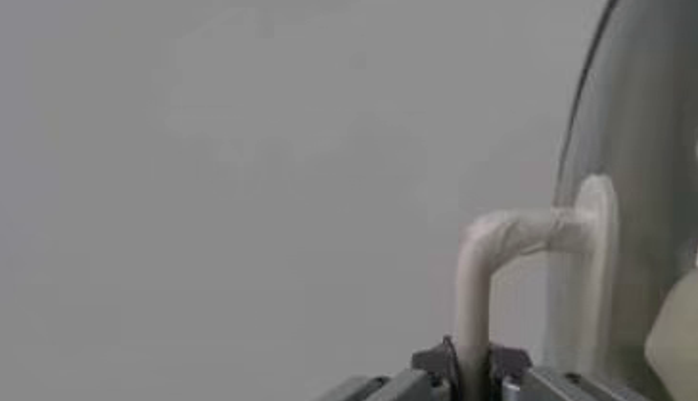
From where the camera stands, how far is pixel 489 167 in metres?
0.472

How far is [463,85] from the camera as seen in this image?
0.476 metres

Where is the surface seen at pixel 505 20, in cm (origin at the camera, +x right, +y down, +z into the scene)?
(12.1, -13.9, 47.7)

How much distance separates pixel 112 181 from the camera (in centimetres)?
47.6

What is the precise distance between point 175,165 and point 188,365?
14.4cm

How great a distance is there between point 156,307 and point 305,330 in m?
0.108

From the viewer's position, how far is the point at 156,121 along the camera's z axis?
1.571 feet

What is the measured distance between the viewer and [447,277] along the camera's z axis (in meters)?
0.469

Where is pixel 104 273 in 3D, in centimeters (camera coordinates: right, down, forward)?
(-17.2, 5.2, 47.4)

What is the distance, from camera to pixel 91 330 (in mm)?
472

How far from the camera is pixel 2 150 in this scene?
477mm

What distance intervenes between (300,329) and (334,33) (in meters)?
0.221

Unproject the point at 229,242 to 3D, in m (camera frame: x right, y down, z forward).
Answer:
(-0.086, 0.031, 0.474)

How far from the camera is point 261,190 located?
47.5 centimetres

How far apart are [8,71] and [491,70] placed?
13.75 inches

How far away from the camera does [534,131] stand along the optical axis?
1.546 feet

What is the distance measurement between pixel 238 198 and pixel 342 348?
0.439ft

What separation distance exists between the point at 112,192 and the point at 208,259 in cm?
8.3
